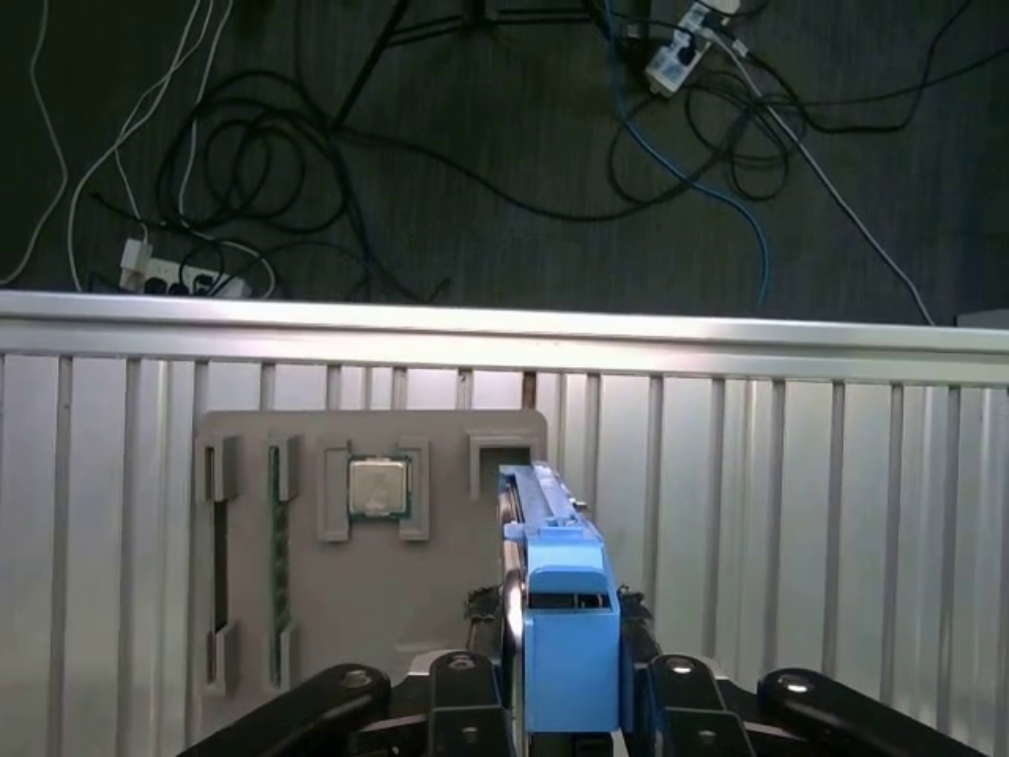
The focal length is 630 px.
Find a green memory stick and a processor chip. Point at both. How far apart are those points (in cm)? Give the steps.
Green memory stick: at (279, 552), depth ≈ 35.5 cm
Processor chip: at (376, 488), depth ≈ 36.0 cm
Difference across the image ≈ 6.6 cm
Depth difference = 36.0 − 35.5 = 0.5 cm
Straight-line distance = √(difference across the image² + depth difference²) = √(6.6² + 0.5²) = 6.6 cm
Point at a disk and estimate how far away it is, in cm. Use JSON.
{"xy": [560, 585], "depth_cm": 13.3}
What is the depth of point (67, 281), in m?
1.184
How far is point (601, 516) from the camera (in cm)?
38.7
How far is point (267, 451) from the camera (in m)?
0.365
